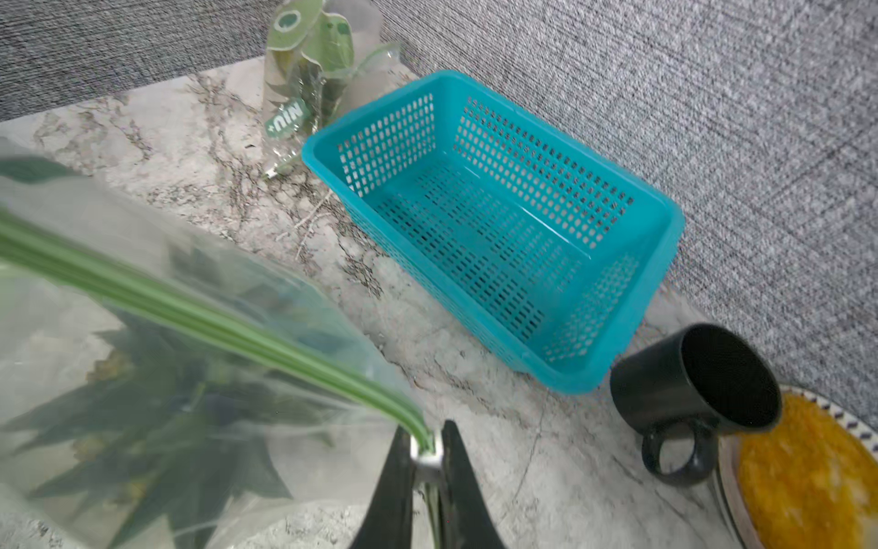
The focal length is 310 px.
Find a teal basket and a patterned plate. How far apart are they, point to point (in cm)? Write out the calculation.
Teal basket: at (535, 237), depth: about 43.3 cm
Patterned plate: at (733, 508), depth: about 26.9 cm
Difference in the image plane: about 26.4 cm
Depth difference = 43.3 - 26.9 = 16.4 cm
Straight-line distance = sqrt(difference in the image plane^2 + depth difference^2) = sqrt(26.4^2 + 16.4^2) = 31.1 cm
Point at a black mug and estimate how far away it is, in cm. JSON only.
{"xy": [663, 376], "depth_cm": 26.8}
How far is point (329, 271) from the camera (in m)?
0.379
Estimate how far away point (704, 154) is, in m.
0.357
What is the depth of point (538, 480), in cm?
28.6
